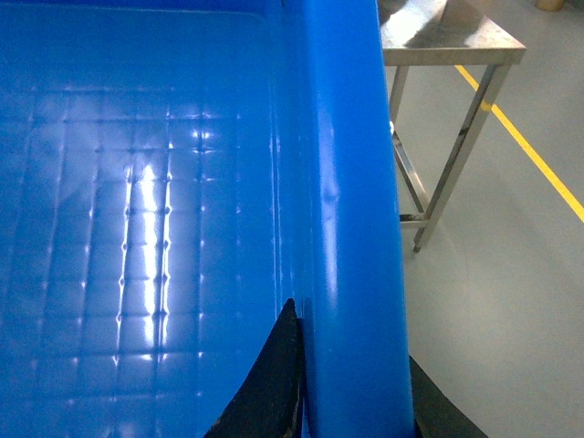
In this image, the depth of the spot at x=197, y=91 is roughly 24.5 centimetres.
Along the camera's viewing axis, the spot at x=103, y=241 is 21.8 centimetres out.
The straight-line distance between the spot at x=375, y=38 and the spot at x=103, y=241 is 20.0 centimetres.
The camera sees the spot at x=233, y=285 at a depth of 21.7 centimetres.
